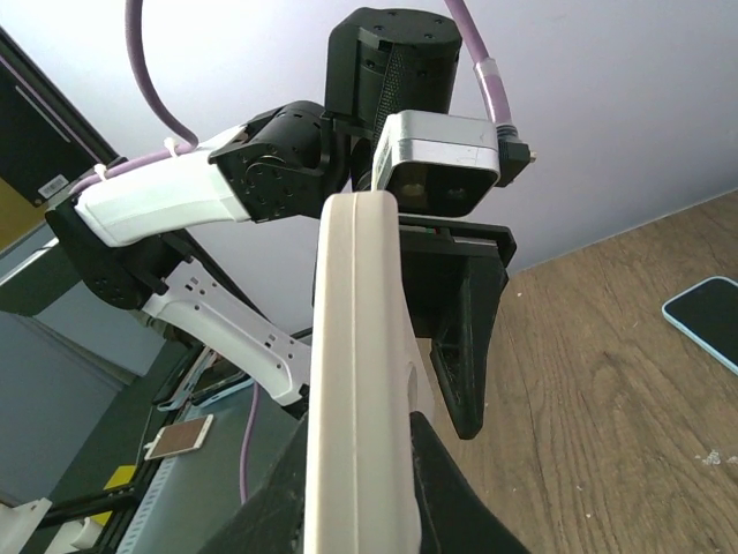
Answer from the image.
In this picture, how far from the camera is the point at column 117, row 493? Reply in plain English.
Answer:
From the lens, the point at column 117, row 493 is about 82.2 cm away.
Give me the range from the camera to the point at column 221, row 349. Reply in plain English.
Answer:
Relative to the camera, the point at column 221, row 349 sits at a depth of 49.8 cm.
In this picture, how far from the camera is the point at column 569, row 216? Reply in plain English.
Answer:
Looking through the camera, the point at column 569, row 216 is about 71.8 cm away.
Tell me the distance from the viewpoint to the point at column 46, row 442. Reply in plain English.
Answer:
Relative to the camera, the point at column 46, row 442 sits at a depth of 283.0 cm.
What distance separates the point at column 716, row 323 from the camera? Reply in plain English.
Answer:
The image puts the point at column 716, row 323 at a depth of 45.9 cm.
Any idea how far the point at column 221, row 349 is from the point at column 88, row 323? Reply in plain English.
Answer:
The distance from the point at column 221, row 349 to the point at column 88, row 323 is 311.3 cm.
